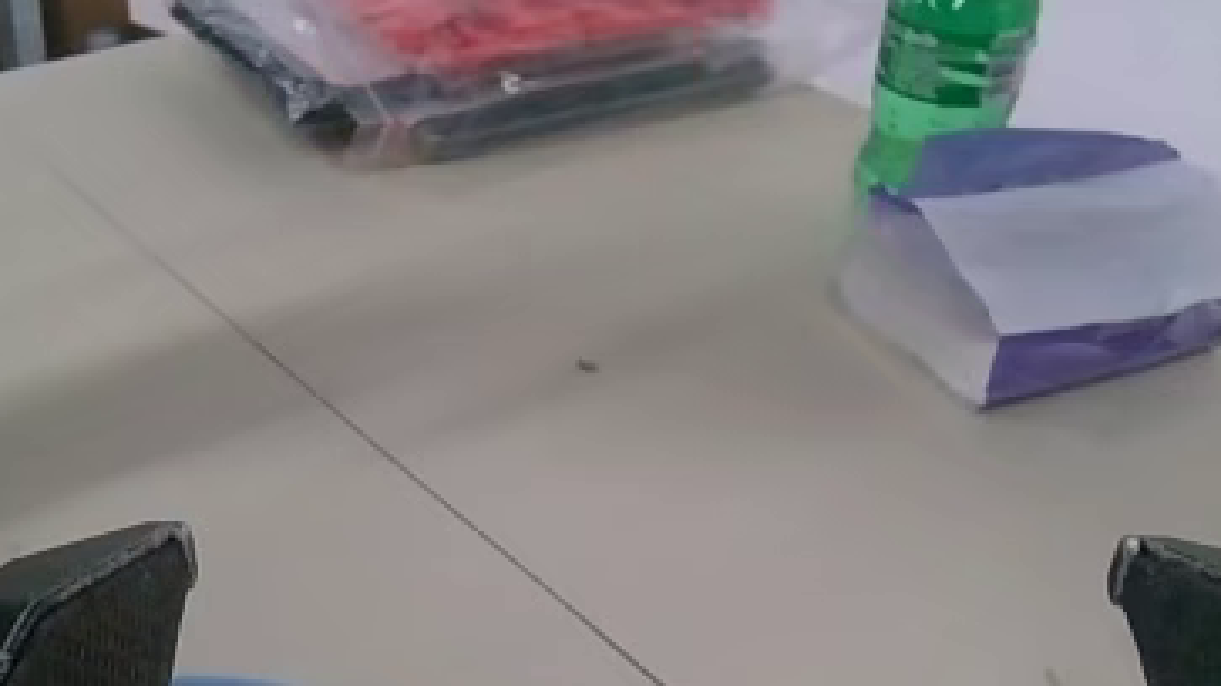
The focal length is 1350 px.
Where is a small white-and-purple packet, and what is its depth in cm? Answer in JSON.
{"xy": [1051, 260], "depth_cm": 51.4}
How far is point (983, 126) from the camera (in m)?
0.596
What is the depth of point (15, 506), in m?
0.455
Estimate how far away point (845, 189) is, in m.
0.680
